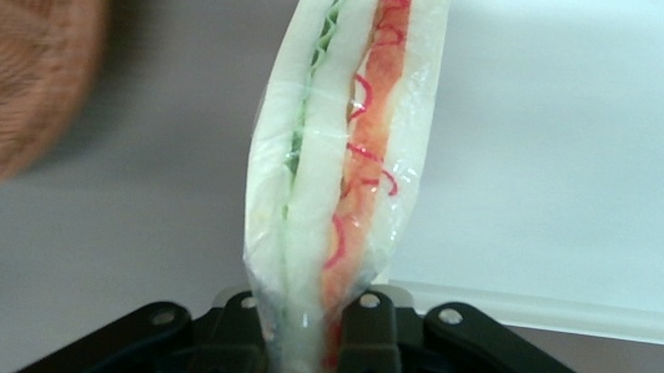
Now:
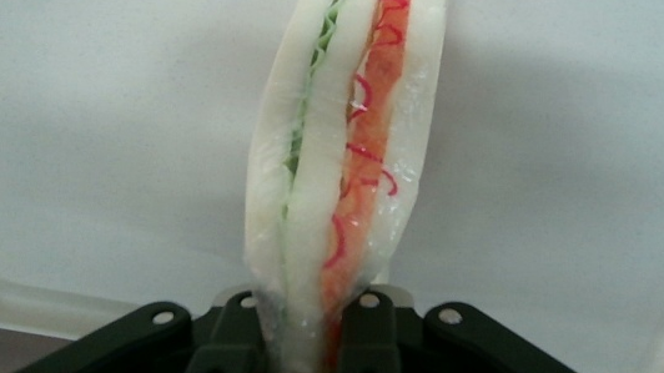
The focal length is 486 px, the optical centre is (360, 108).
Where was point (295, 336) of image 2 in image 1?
moved
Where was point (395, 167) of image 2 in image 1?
moved
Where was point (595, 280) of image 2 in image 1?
out of view
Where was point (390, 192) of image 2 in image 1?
moved
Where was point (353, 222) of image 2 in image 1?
moved
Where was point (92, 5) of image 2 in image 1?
[462, 86]
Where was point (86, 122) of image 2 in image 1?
[444, 165]
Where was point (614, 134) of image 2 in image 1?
out of view
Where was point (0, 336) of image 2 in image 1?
hidden
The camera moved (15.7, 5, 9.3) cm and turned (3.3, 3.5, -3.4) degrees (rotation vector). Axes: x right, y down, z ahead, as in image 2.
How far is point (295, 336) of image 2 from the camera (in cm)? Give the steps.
Same point in image 1: it moved, so can't triangulate
Depth by eye: about 11.2 cm
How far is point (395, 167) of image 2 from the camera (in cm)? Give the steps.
Same point in image 1: it moved, so can't triangulate
Depth by eye: about 13.0 cm
